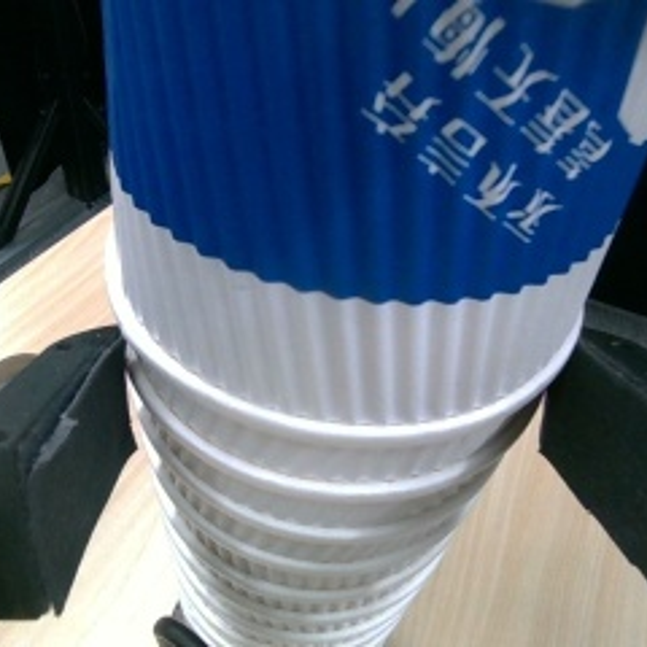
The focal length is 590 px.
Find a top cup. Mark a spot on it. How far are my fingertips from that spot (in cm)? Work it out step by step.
Where the fingertips would meet: pixel (331, 362), depth ≈ 11.4 cm
Top cup: pixel (381, 152), depth ≈ 4.6 cm
Forward = object depth - fingertip depth = 4.6 - 11.4 = -6.8 cm
Right of the fingertips ≈ -0.2 cm
Down from the fingertips ≈ -2.1 cm
Straight-line distance = √(forward² + right² + down²) = √((-6.8)² + (-0.2)² + (-2.1)²) = 7.1 cm
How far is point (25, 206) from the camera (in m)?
1.46
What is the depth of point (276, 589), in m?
0.10
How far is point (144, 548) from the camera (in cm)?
32.8
